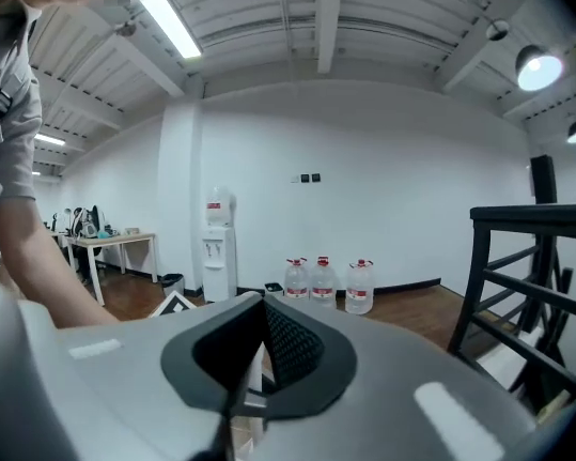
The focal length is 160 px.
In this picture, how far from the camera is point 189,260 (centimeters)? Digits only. 166
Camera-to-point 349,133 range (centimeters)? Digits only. 164
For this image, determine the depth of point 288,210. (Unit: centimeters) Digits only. 179
